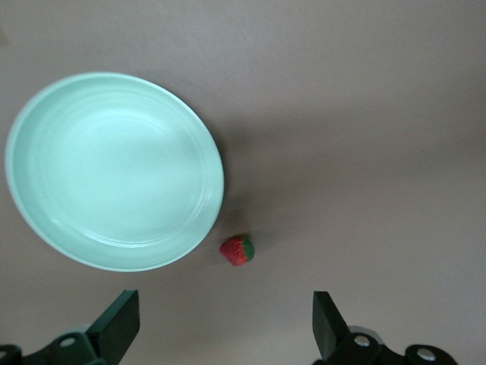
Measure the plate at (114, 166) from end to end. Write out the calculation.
Real size ~ 19.7 cm
Edges: (14, 121), (214, 221)
Size in pixels = sqrt((214 - 14)**2 + (221 - 121)**2) = 224 px
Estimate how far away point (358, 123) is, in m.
0.310
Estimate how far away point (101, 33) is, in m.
0.262
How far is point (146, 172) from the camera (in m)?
0.302
